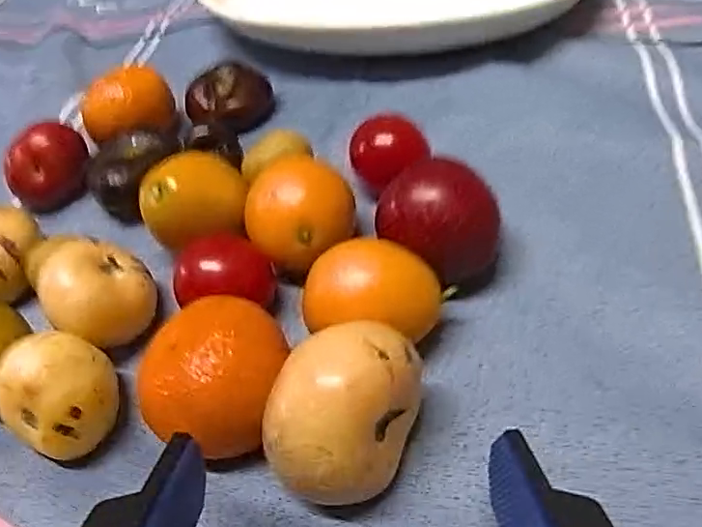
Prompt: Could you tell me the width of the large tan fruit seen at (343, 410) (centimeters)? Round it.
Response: About 3 centimeters.

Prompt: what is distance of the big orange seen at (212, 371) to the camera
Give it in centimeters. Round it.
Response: About 15 centimeters.

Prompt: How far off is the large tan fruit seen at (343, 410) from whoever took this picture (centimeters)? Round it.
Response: About 13 centimeters.

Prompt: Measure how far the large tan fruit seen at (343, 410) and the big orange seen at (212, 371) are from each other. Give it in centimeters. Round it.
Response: About 4 centimeters.

